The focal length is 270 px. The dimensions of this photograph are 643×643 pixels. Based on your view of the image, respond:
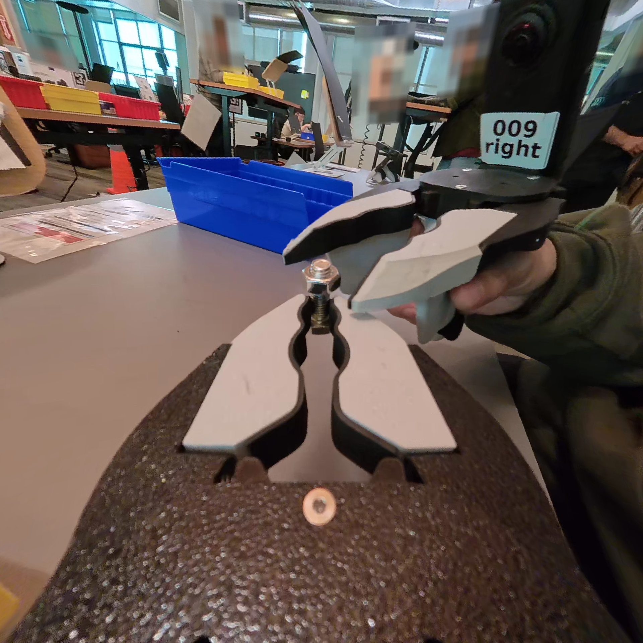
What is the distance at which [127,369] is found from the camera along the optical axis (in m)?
0.22

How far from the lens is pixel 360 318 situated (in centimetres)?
10.8

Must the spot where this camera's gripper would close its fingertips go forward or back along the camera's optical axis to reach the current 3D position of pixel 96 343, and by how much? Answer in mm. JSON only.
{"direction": "forward", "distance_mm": 92}

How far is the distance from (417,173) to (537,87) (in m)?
4.35

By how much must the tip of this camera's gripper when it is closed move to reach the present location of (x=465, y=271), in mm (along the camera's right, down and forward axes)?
(60, -10, -32)

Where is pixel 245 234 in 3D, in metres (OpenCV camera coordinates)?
(-0.130, -0.149, 0.461)

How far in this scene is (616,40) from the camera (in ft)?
11.20

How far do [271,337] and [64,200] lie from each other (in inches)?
143.88

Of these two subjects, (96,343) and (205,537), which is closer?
(205,537)

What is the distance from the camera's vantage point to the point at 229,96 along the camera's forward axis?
8.967 feet

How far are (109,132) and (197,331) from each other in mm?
2100

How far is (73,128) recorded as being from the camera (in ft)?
4.73

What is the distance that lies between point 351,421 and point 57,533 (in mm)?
170

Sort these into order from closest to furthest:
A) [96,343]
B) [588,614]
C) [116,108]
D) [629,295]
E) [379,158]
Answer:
[588,614] < [629,295] < [96,343] < [116,108] < [379,158]

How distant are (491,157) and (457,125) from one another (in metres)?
3.02

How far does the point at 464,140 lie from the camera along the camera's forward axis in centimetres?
242.4

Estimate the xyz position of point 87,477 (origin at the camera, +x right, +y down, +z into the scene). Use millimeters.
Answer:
(-132, 88, 153)

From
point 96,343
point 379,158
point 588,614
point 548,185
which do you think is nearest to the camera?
point 588,614

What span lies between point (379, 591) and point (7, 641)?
0.556 feet

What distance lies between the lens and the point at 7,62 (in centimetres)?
157.2

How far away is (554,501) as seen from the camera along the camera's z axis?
0.20 metres

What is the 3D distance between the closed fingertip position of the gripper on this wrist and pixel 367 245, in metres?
0.05

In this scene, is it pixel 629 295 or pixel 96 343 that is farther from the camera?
pixel 96 343

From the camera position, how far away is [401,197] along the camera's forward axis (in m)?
0.16

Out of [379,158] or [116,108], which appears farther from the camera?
[379,158]

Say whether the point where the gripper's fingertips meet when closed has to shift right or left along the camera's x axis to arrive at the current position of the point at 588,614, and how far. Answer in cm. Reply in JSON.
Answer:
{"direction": "right", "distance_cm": 4.1}

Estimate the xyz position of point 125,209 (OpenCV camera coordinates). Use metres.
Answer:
(-0.381, -0.218, 0.525)
